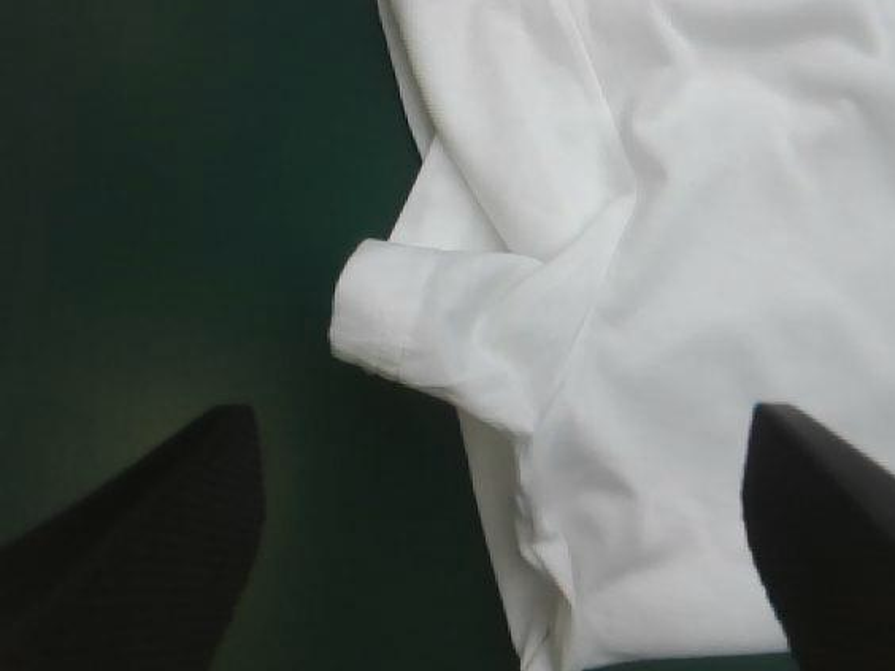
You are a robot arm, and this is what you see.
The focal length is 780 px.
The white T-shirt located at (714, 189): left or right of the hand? Hmm, right.
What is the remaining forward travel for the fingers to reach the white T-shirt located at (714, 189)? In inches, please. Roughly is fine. 7 in.
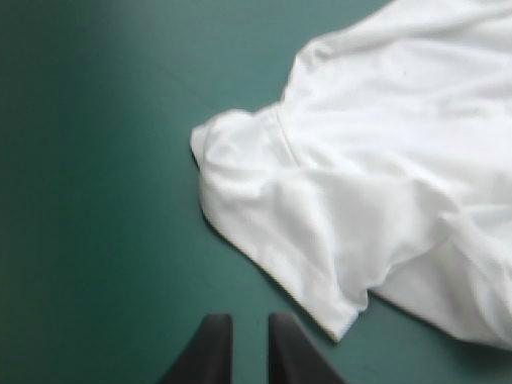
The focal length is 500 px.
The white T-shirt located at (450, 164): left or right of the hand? Hmm, right.
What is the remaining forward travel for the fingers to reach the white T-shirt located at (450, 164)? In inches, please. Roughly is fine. 8 in.
